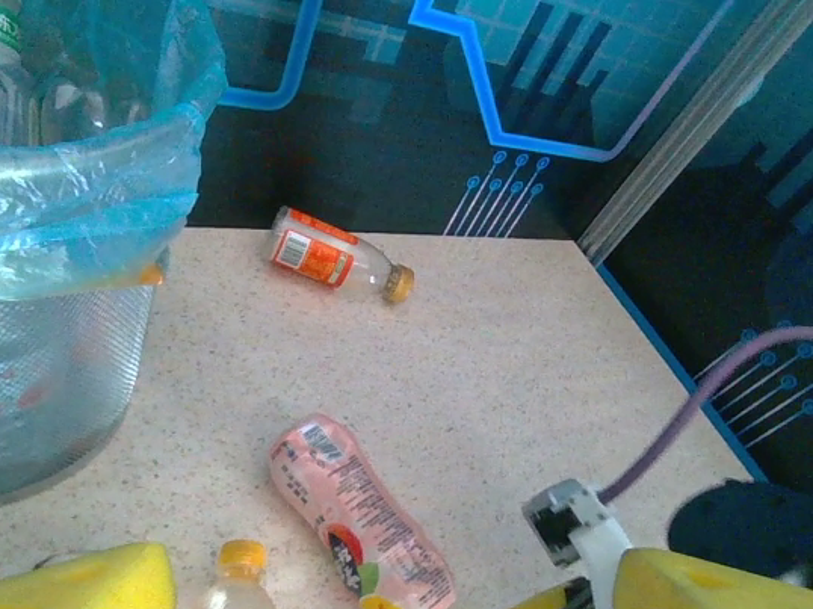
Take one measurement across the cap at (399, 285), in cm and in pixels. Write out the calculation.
Physical size: about 4.1 cm
Endpoints: (393, 303), (406, 268)
Apparent size = sqrt((406 - 393)^2 + (303 - 268)^2) = 37 px
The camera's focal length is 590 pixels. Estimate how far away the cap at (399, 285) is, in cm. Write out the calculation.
Depth = focal length * physical size / apparent size = 590 * 4.1 / 37 = 65.4 cm
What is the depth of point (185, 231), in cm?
61.1
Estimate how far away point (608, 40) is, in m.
0.631
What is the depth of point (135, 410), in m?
0.467
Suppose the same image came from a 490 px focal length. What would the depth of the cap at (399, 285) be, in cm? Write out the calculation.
Depth = focal length * physical size / apparent size = 490 * 4.1 / 37 = 54.3 cm
